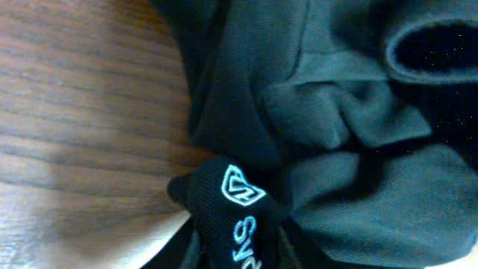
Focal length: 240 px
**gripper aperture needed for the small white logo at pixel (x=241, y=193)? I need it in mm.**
12 mm.

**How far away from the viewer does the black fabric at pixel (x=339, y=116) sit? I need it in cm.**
10.0 cm.

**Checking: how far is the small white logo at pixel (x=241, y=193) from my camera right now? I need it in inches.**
3.1 in.

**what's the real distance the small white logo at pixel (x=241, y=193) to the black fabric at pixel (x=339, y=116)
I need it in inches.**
2.1 in.

